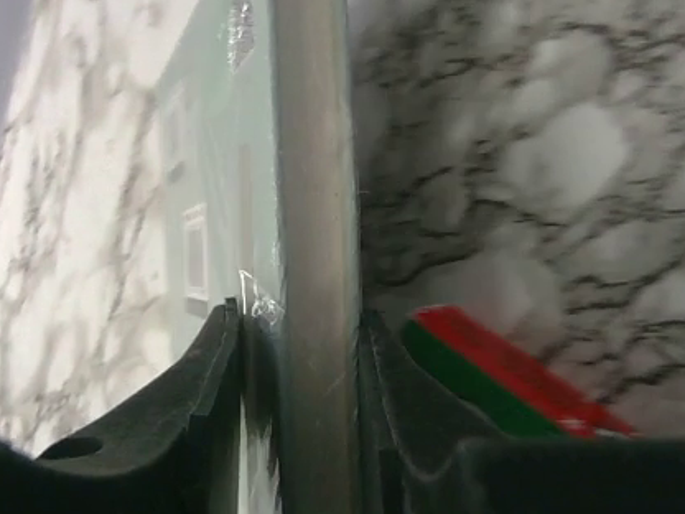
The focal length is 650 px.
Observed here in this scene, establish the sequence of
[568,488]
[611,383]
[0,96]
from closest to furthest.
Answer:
1. [568,488]
2. [611,383]
3. [0,96]

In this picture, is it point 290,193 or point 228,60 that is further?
point 228,60

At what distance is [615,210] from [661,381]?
3.7cm

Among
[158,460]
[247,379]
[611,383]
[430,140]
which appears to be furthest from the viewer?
[430,140]

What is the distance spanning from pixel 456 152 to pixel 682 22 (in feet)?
0.199

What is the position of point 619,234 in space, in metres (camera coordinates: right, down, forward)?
(0.060, -0.005, 0.139)

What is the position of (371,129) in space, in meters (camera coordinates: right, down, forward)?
(0.009, -0.039, 0.194)

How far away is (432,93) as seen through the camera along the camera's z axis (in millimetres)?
176

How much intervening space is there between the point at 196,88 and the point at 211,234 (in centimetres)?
4.7

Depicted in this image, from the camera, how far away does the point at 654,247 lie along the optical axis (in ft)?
0.437

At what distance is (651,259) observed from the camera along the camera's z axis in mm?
134

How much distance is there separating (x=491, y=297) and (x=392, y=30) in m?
0.083

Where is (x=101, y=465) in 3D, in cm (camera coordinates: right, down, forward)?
(-2.4, 2.1, 6.4)

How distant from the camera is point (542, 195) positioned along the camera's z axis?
0.499 feet

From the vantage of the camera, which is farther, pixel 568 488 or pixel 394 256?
pixel 394 256

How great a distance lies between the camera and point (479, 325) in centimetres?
16.5

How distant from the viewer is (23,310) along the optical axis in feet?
1.532

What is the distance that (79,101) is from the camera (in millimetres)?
373

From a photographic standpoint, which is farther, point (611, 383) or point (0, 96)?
point (0, 96)

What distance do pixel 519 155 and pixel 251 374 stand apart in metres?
0.085

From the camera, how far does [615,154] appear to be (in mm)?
139

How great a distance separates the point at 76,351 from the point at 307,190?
1.025 ft

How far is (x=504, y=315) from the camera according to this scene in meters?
0.161
